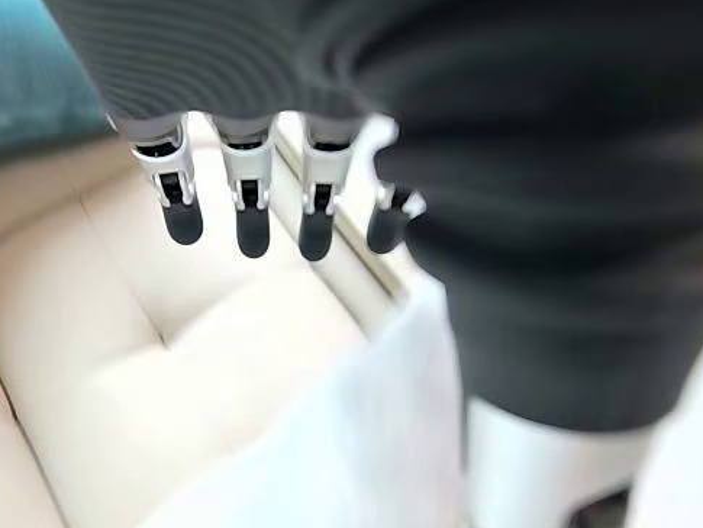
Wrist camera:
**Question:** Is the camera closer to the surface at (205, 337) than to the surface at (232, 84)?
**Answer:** No.

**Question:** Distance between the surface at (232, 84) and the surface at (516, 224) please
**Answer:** 50 mm.

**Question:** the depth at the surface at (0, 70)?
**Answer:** 404 mm.

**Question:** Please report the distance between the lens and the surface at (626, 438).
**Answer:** 82 mm.

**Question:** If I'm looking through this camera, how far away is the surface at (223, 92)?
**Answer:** 79 mm.

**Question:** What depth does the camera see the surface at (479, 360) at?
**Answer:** 80 mm.

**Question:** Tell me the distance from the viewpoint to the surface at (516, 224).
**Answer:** 66 mm.

